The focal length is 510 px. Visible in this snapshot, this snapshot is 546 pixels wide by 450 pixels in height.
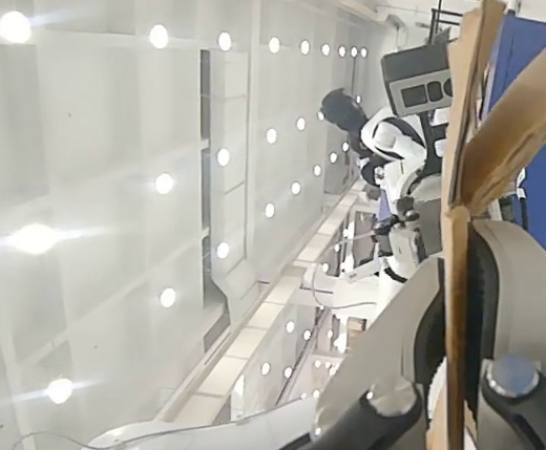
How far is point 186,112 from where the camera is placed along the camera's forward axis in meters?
6.01

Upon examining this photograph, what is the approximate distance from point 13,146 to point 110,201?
1.03 metres

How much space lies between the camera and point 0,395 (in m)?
4.35

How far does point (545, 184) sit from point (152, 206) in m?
4.86

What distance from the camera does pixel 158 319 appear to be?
5852 millimetres

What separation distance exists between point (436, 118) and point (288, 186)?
290.78 inches

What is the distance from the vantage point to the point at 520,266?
99 millimetres

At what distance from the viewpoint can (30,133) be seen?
14.575 ft

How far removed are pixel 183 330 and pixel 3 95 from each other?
118.91 inches

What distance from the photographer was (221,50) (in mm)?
6395

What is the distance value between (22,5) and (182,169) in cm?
216.8

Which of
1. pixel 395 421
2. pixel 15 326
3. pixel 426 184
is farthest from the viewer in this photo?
pixel 15 326

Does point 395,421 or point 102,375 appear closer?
point 395,421

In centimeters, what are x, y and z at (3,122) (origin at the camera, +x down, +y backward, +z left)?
(-71.6, -423.7, 182.6)

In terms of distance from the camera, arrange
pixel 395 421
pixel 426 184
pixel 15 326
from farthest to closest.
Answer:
pixel 15 326, pixel 426 184, pixel 395 421

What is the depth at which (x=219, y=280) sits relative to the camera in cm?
686.1

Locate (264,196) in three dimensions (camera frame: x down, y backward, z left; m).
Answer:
(-0.400, -7.469, 0.032)

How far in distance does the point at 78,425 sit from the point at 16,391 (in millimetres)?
764

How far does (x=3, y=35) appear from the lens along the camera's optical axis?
4162 mm

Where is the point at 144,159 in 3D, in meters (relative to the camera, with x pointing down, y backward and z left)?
(-0.627, -5.515, 1.158)

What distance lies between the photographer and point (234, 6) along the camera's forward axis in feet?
21.47

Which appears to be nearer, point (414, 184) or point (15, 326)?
point (414, 184)
